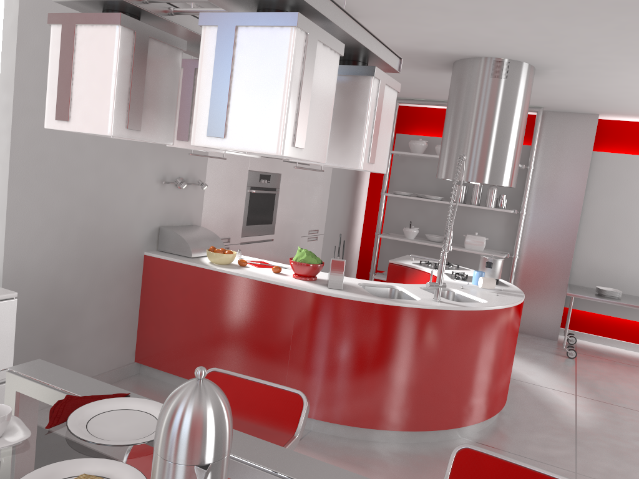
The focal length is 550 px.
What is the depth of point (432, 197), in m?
6.522
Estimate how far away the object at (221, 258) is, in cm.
374.9
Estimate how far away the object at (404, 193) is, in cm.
671.2
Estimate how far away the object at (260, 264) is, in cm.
389.4
